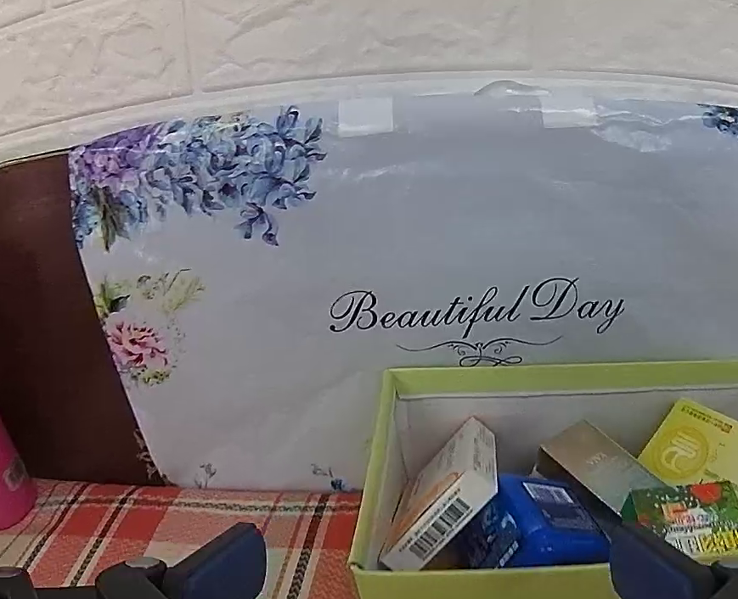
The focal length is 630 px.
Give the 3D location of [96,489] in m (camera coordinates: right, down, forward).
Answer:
(-0.221, 0.144, 0.455)

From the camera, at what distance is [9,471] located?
0.426 meters

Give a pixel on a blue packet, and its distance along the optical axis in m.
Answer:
(548, 524), 0.275 m

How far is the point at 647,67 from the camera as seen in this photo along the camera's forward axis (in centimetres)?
31.7

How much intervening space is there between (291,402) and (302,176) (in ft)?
0.489

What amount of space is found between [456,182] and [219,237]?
139 mm

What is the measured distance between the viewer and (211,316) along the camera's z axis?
0.385 metres

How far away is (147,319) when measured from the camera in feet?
1.282

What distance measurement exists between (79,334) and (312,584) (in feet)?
0.756

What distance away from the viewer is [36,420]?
0.451 m

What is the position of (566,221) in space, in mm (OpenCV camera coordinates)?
(108, -45, 336)

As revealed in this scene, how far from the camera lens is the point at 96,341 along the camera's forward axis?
1.335 ft

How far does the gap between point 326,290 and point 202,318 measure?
83 mm

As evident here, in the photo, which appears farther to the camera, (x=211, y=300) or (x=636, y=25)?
(x=211, y=300)

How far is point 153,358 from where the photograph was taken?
0.403m

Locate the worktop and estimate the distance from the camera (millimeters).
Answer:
(309,566), 358 millimeters

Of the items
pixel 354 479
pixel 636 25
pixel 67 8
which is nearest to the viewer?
pixel 636 25

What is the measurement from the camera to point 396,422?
1.216ft

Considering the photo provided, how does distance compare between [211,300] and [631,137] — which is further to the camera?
[211,300]
